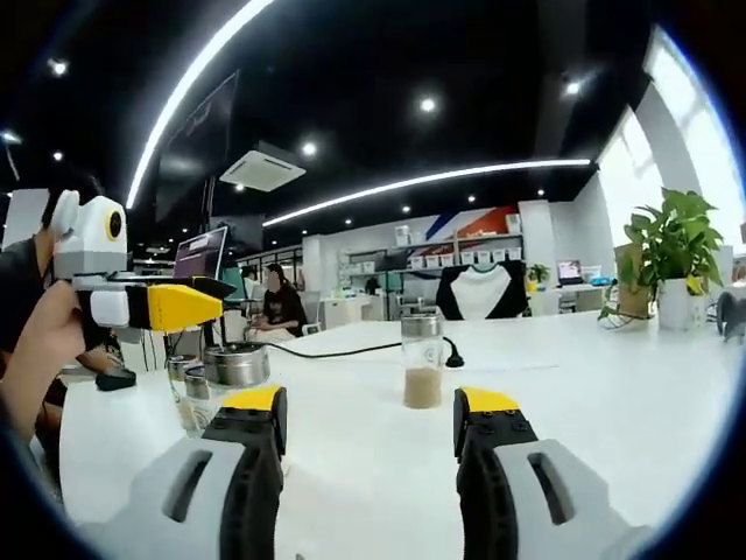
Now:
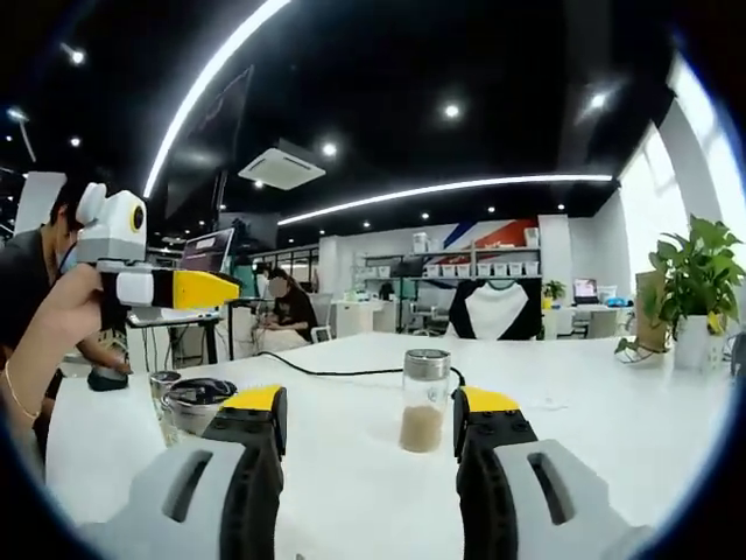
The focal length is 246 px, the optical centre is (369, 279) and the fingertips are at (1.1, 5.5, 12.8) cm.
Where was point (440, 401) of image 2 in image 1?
[436, 362]
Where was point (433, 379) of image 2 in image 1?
[428, 336]
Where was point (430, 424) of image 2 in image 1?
[430, 383]
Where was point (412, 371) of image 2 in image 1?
[407, 331]
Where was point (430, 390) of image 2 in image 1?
[427, 351]
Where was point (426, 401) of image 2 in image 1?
[423, 363]
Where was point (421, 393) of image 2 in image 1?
[418, 356]
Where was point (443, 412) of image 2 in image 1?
[441, 372]
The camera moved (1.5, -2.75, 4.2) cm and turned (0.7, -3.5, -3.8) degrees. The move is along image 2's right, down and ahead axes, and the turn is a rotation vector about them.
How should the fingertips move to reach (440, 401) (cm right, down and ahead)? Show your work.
Match in image 1: (436, 362)
Lens distortion: too large to triangulate
Depth by eye ≈ 24.5 cm
Right of the camera ≈ 8.0 cm
Down from the camera ≈ 13.8 cm
Offset = (right, down, depth) - fingertips = (8.0, 13.8, 24.5) - (1.1, 5.5, 12.8) = (6.9, 8.3, 11.7) cm
Between the fingers? no
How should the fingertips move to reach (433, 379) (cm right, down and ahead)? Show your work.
Match in image 1: (428, 336)
Lens distortion: too large to triangulate
Depth by eye ≈ 24.2 cm
Right of the camera ≈ 6.9 cm
Down from the camera ≈ 10.7 cm
Offset = (right, down, depth) - fingertips = (6.9, 10.7, 24.2) - (1.1, 5.5, 12.8) = (5.8, 5.2, 11.4) cm
Between the fingers? no
